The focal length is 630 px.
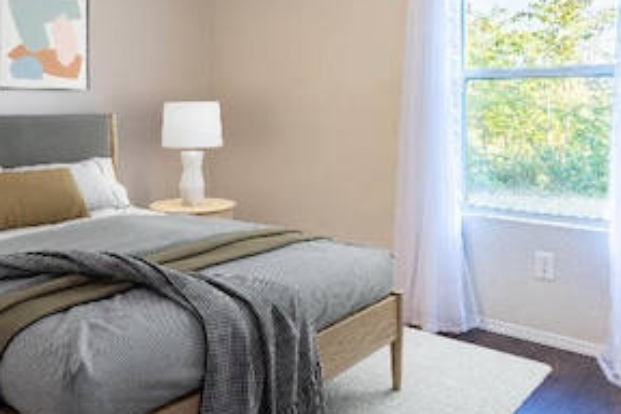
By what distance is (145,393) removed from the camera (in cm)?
169

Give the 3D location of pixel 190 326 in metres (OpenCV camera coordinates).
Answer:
(-0.34, 0.32, 1.84)

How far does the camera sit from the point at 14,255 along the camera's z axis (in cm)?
211

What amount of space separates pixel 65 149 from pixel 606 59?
9.77 ft

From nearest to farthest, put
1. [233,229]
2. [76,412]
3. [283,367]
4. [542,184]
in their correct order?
[76,412] → [283,367] → [233,229] → [542,184]

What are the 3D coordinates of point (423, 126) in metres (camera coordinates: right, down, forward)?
(0.62, -0.46, 3.49)

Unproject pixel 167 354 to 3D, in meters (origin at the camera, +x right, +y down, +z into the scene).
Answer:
(-0.38, 0.38, 1.74)

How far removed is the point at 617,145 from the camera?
295cm

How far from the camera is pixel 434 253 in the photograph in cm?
354

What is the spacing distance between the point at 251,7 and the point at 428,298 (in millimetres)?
2296

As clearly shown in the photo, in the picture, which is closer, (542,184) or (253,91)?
(542,184)

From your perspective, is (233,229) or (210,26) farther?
(210,26)

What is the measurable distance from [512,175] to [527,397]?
118cm

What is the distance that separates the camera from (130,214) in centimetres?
331

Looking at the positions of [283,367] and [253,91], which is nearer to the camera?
[283,367]

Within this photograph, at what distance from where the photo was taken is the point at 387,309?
2696 millimetres

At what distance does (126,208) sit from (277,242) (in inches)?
51.9

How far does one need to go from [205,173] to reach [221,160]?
0.54 ft

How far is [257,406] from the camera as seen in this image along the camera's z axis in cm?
194

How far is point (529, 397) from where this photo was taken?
9.35 feet

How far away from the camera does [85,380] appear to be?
1.55 metres

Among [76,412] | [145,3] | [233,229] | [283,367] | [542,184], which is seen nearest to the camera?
[76,412]

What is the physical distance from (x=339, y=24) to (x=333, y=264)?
1.97 meters
